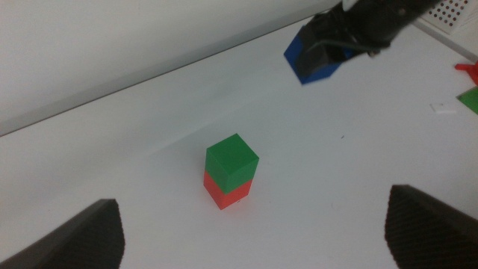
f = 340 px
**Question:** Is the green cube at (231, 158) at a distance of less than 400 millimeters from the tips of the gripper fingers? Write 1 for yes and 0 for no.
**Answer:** 1

